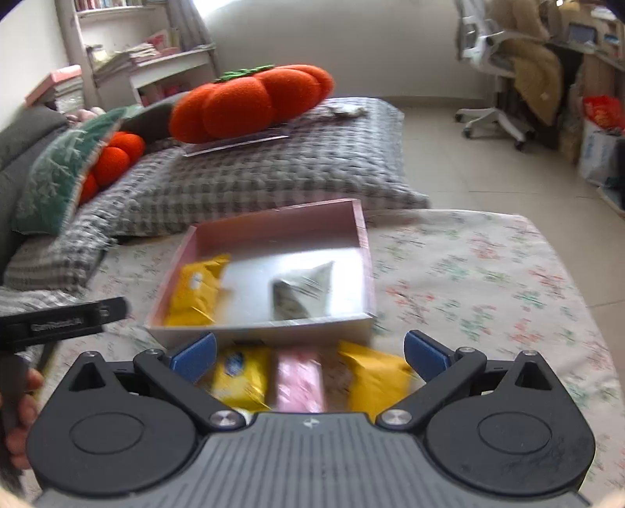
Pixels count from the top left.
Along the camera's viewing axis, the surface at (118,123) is 23.1 in out.
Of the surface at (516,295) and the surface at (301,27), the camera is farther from the surface at (301,27).
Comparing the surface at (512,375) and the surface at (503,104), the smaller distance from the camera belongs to the surface at (512,375).
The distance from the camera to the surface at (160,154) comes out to 28.5 in.
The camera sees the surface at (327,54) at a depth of 66.3 in.
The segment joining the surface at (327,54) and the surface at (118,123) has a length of 67.0 in.
